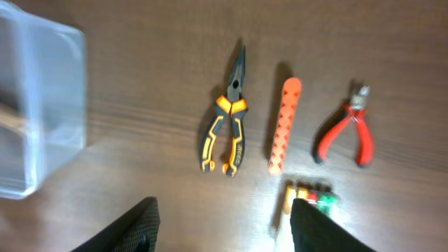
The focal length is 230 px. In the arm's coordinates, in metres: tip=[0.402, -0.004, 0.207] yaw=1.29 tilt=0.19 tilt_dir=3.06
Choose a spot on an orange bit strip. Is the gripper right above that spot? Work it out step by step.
Orange bit strip: at (291, 92)
Spot straight below the gripper: (228, 115)
Gap right in the picture ≈ 0.072 m
Gap up in the picture ≈ 0.030 m
Picture right, in the arm's axes = (cos(yaw), sin(yaw)) = (cos(1.29), sin(1.29)) = (0.277, 0.961)
Picture up, in the arm's axes = (-sin(yaw), cos(yaw)) = (-0.961, 0.277)
Move = gap right · picture right + gap up · picture up = 0.072 · (0.277, 0.961) + 0.030 · (-0.961, 0.277) = (-0.009, 0.078) m
New position = tip + move = (0.402, -0.004) + (-0.009, 0.078) = (0.393, 0.074) m
Distance to move = √((-0.009)² + 0.078²) = 0.079 m
Lined up (within 0.02 m)? 0.079 ≥ 0.02, so no
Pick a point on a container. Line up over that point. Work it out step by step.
Container: at (43, 45)
Spot straight below the gripper: (228, 115)
Gap right in the picture ≈ -0.172 m
Gap up in the picture ≈ 0.077 m
Picture right, in the arm's axes = (cos(yaw), sin(yaw)) = (cos(1.29), sin(1.29)) = (0.277, 0.961)
Picture up, in the arm's axes = (-sin(yaw), cos(yaw)) = (-0.961, 0.277)
Move = gap right · picture right + gap up · picture up = -0.172 · (0.277, 0.961) + 0.077 · (-0.961, 0.277) = (-0.122, -0.144) m
New position = tip + move = (0.402, -0.004) + (-0.122, -0.144) = (0.280, -0.148) m
Distance to move = √((-0.122)² + (-0.144)²) = 0.189 m
Lined up already (within 0.02 m)? 0.189 ≥ 0.02, so no
